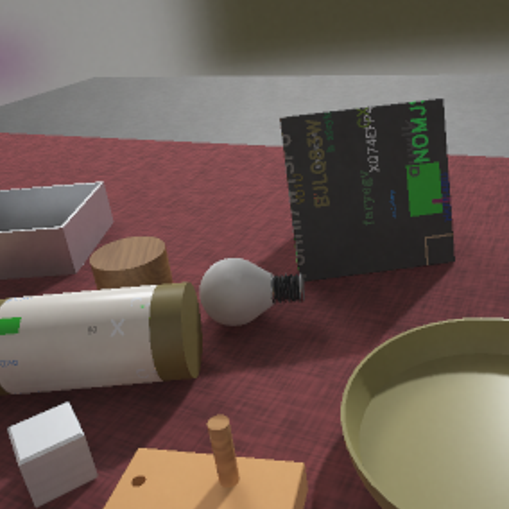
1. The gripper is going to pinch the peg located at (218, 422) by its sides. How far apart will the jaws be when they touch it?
roughly 8 mm
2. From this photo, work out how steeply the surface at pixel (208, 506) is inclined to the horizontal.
roughly 0 degrees
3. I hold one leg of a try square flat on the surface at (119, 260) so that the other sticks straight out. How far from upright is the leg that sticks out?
roughly 1 degree
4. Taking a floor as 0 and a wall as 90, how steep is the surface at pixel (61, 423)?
roughly 0 degrees
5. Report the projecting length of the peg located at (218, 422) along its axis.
roughly 28 mm
